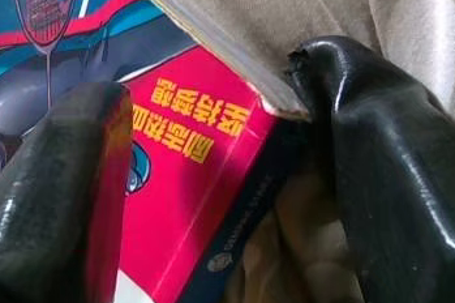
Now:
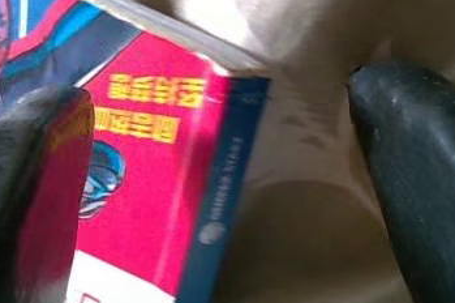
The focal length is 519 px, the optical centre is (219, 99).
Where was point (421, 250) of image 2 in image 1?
on the gripper
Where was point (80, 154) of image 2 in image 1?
on the gripper
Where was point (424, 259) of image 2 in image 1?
on the gripper
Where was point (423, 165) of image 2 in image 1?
on the gripper
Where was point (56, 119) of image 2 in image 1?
on the gripper
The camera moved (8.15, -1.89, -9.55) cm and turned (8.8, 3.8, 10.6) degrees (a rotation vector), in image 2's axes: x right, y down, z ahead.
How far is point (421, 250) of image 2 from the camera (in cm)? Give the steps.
Match in image 1: it moves with the camera, so can't triangulate
Estimated depth ≈ 7.3 cm
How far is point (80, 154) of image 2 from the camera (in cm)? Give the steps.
Match in image 1: it moves with the camera, so can't triangulate
Estimated depth ≈ 9.1 cm
